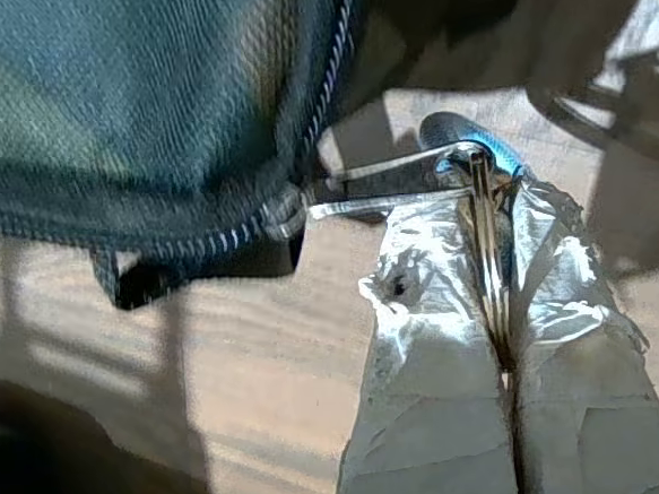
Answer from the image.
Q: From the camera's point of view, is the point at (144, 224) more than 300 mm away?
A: nope
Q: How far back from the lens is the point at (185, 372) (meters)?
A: About 0.376 m from the camera.
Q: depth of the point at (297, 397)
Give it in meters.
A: The point at (297, 397) sits about 0.351 m away.
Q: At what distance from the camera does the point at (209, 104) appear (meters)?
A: Somewhere near 0.109 m.
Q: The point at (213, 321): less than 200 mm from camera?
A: nope
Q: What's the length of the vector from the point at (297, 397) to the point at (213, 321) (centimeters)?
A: That's roughly 5.3 cm.
